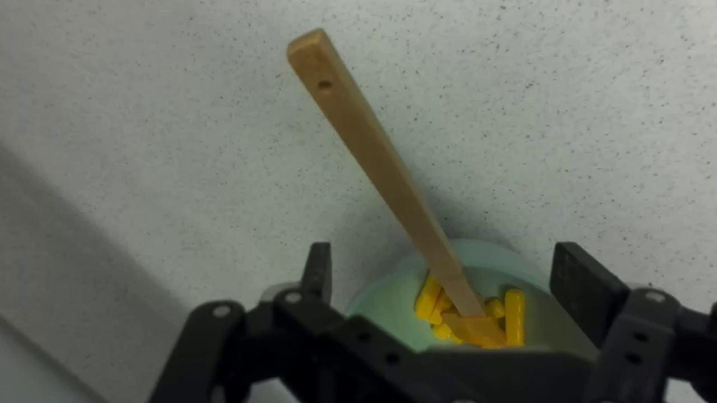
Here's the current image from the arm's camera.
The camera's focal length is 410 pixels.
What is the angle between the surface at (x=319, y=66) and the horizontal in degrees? 30 deg
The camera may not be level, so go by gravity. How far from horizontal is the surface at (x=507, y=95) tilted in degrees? 0 deg
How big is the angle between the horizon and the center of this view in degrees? 58 deg
